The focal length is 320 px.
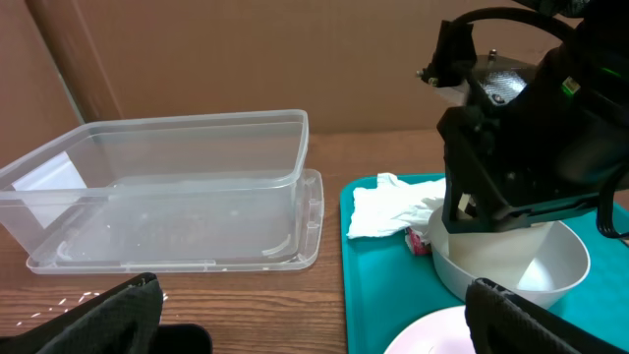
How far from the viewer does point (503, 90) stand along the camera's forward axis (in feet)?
0.58

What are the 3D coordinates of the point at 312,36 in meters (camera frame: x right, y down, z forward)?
(-0.007, -0.238, 0.537)

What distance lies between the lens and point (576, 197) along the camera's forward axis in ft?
0.49

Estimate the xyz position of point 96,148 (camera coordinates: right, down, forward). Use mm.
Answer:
(-309, -41, 445)

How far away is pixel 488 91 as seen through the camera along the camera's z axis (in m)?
0.18

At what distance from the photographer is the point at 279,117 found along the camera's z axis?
0.41 meters

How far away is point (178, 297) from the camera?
30.3 centimetres

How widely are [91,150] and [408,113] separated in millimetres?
514

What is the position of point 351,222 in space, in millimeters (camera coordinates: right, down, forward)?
(38, 49, 351)

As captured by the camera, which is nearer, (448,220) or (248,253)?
(448,220)

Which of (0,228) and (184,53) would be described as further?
(184,53)

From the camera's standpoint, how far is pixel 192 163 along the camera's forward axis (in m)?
0.47

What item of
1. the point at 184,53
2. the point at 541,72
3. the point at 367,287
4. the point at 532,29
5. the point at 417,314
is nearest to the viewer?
the point at 541,72

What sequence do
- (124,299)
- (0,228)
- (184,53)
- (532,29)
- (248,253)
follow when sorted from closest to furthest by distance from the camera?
(124,299), (248,253), (0,228), (532,29), (184,53)

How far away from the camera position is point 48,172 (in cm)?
37.0

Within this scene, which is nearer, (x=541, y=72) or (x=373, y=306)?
(x=541, y=72)

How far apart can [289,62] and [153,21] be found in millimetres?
245

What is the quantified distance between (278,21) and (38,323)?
0.50 m

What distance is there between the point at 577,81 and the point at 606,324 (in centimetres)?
22.6

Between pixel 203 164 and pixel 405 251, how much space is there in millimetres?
306

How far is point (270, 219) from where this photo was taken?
30.4 centimetres

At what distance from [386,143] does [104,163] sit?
1.453 ft

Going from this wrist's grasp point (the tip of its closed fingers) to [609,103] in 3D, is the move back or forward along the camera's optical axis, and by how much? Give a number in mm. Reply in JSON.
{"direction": "forward", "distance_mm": 25}

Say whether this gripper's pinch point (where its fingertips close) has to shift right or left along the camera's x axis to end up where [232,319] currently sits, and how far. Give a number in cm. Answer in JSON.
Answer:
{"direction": "left", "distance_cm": 7.3}

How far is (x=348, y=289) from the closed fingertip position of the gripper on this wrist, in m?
0.20

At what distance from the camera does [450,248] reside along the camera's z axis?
0.877 feet

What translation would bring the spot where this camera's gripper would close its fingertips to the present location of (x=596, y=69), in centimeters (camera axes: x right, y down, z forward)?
(10.8, -7.5, 2.6)
